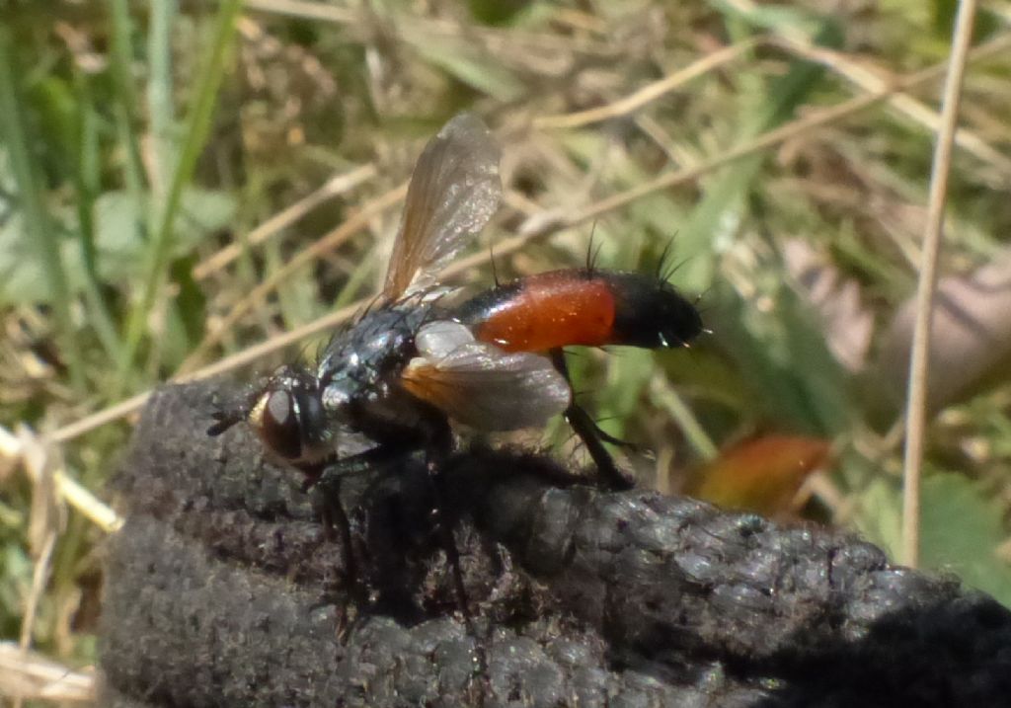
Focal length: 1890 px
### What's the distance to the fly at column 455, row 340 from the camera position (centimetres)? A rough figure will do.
Depth: 4 centimeters.

